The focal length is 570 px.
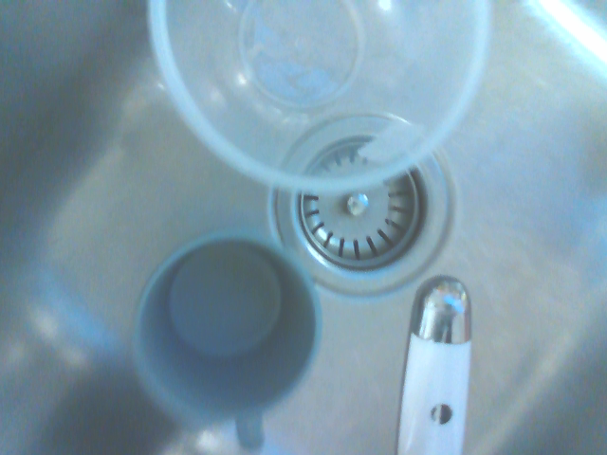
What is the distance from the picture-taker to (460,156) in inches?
10.59

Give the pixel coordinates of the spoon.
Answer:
(434,371)

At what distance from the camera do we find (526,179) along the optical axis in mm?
271

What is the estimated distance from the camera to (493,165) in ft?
0.884

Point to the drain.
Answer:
[358, 209]

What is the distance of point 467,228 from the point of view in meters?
0.274

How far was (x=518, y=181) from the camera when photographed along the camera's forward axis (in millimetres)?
271
